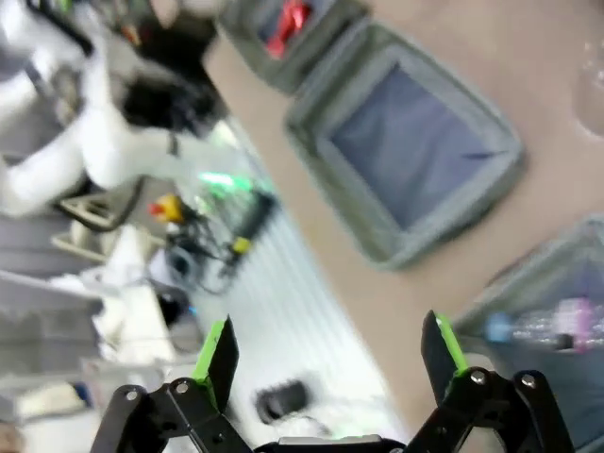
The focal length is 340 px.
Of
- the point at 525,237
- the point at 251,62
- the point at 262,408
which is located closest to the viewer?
the point at 525,237

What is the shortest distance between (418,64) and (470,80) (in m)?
0.078

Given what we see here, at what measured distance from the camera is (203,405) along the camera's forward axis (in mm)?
92

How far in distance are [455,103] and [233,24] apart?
1.749ft

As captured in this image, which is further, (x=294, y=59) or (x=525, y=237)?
(x=294, y=59)

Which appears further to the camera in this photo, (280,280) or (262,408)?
(280,280)

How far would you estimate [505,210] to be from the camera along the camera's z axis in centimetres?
36.1

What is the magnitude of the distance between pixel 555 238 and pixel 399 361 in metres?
0.255

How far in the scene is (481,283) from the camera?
14.74 inches

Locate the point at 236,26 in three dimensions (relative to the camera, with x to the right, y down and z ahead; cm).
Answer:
(-14.4, -46.7, 67.2)

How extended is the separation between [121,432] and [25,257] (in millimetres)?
3115

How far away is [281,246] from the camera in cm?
78.9

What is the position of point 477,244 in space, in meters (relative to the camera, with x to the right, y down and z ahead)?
(0.212, 0.011, 0.382)

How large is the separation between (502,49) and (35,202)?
908 millimetres

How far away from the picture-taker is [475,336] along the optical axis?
35.9cm

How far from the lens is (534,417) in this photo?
69 millimetres

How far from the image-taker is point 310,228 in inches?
21.72

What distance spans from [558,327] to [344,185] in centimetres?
34.4

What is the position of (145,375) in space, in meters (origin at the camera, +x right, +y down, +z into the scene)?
(-0.432, 0.389, 0.849)

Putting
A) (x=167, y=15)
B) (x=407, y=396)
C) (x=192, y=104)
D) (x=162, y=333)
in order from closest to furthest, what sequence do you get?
1. (x=407, y=396)
2. (x=162, y=333)
3. (x=167, y=15)
4. (x=192, y=104)

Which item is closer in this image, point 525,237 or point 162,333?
point 525,237

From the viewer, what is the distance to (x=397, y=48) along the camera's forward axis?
0.440 meters

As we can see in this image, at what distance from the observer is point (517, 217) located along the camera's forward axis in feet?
1.150
